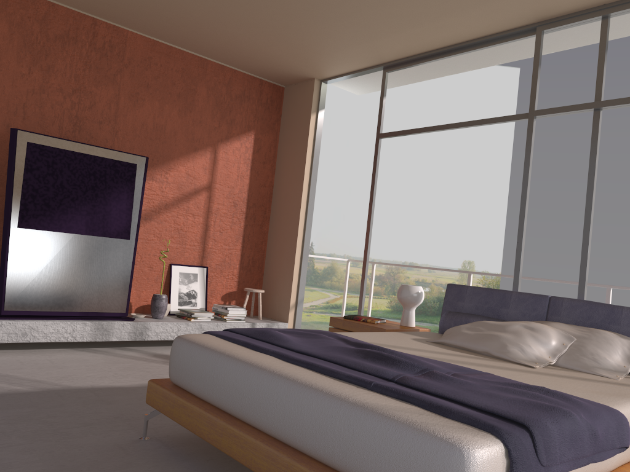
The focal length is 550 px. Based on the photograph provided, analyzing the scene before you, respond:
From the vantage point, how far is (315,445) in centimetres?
194

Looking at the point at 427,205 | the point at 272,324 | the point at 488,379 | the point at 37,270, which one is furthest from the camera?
the point at 427,205

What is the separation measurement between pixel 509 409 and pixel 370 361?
0.72m

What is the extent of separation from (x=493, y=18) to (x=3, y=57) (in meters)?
4.23

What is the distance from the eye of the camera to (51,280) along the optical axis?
15.4 feet

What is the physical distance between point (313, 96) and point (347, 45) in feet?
3.69

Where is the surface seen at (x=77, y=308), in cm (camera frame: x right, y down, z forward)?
(-210, 65, 484)

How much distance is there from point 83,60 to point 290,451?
4602mm

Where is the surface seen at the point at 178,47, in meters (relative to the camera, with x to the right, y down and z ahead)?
(-1.47, -2.04, 5.89)

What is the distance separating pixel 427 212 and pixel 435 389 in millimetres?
21982

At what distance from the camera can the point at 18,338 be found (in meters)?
4.45

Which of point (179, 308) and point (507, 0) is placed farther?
point (179, 308)

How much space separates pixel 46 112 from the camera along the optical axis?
5.06 m

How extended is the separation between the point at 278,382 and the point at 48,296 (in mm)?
3322

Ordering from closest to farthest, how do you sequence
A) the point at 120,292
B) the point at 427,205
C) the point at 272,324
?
the point at 120,292
the point at 272,324
the point at 427,205

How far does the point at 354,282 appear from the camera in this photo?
916 inches

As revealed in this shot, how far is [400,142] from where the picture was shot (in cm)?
2359

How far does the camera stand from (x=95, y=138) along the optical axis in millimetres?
5354

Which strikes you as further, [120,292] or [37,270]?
[120,292]

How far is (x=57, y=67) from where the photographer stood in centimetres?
510

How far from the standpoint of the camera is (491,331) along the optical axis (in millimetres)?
3375

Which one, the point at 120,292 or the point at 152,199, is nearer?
the point at 120,292

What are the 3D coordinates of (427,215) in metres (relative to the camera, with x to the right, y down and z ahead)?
(4.86, -0.89, 23.49)
